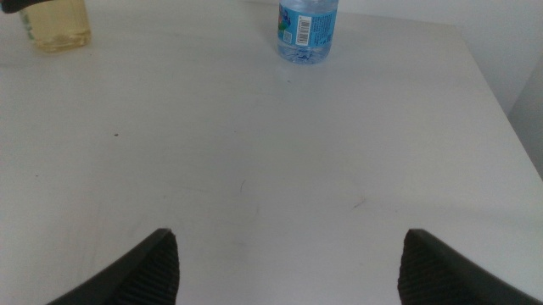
The axial distance from the jaws to the bottle at <306, 15> is 0.36 metres.
In the gripper's camera frame, the direction toward the bottle at <306, 15> is up.
